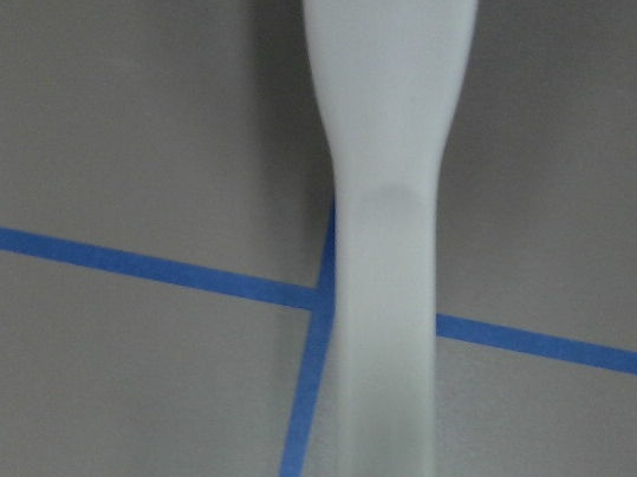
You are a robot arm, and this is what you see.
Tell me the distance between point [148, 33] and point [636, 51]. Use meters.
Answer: 0.179m
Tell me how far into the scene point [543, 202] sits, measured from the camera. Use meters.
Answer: 0.212m
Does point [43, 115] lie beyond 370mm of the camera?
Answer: No
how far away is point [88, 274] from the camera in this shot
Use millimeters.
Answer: 233mm
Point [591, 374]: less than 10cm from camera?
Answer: No
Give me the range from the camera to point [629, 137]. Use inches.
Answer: 8.0in
